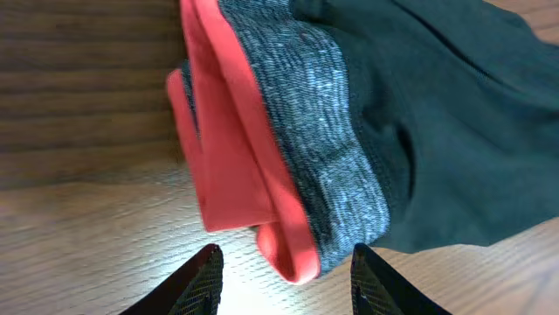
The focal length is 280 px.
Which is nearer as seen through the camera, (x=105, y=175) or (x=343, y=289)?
(x=105, y=175)

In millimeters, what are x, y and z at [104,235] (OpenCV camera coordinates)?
(-82, 36, 130)

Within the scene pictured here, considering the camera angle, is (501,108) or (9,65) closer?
(9,65)

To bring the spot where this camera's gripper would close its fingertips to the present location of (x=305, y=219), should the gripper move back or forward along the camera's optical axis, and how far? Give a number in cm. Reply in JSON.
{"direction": "forward", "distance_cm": 3.6}

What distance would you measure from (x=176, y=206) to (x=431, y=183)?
0.176 metres

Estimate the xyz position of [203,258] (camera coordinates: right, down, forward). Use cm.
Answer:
(-2.2, 2.8, 7.9)

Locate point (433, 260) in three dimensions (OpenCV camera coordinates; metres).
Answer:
(0.115, 0.077, 0.213)

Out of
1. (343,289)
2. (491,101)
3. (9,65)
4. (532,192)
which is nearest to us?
(9,65)

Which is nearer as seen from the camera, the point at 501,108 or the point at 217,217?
the point at 217,217

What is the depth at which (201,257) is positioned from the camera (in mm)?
80

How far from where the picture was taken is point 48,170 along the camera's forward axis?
0.121 m

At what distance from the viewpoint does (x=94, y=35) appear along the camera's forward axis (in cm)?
12.7

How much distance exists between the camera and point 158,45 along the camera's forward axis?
137mm

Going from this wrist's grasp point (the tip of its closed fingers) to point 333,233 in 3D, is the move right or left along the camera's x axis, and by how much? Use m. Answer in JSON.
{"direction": "right", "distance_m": 0.025}

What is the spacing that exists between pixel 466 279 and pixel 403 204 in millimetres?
98

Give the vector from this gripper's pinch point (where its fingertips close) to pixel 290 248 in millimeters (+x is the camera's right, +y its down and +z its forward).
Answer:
(5, 8, 36)

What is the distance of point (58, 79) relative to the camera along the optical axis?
0.122 meters

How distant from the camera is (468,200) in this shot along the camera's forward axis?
225 millimetres

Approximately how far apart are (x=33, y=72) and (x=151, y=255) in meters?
0.095

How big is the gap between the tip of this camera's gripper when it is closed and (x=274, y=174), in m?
0.044

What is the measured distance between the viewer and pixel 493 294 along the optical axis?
24.1 centimetres

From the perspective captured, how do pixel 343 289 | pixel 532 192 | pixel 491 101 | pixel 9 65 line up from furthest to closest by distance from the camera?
pixel 532 192
pixel 491 101
pixel 343 289
pixel 9 65

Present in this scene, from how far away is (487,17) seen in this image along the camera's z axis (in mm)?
229

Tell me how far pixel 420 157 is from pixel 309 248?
120mm

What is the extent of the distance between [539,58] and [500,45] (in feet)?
0.169

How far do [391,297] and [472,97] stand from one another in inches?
8.75

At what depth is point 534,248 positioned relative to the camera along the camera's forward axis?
264 millimetres
